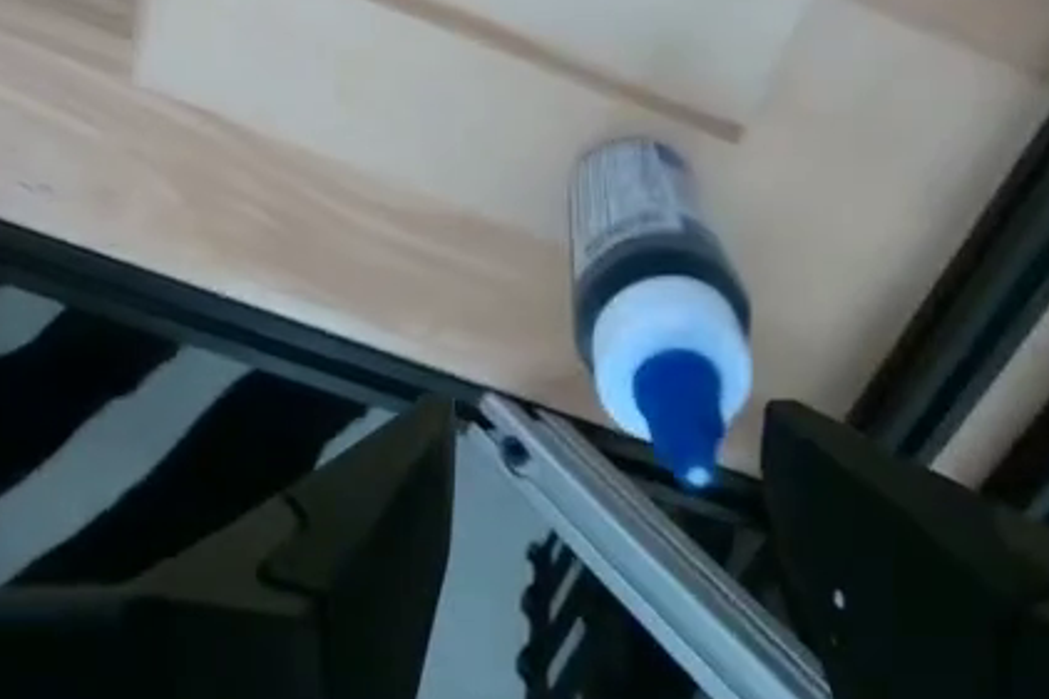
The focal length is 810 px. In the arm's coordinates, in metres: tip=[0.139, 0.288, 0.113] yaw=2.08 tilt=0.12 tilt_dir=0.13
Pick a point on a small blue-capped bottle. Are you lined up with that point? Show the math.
Small blue-capped bottle: at (645, 302)
Spot straight below the gripper: (600, 224)
Offset right in the image ≈ 0.007 m
Offset up in the image ≈ -0.005 m
Image right, in the arm's axes = (cos(yaw), sin(yaw)) = (cos(2.08), sin(2.08)) = (-0.487, 0.873)
Image up, in the arm's axes = (-sin(yaw), cos(yaw)) = (-0.873, -0.487)
Move = offset right × image right + offset up × image up = 0.007 × (-0.487, 0.873) + (-0.005) × (-0.873, -0.487) = (0.001, 0.009) m
Target = tip + move = (0.139, 0.288) + (0.001, 0.009) = (0.140, 0.297) m
Length of the move = √(0.001² + 0.009²) = 0.009 m
Lined up (within 0.02 m)? 0.009 < 0.02, so yes
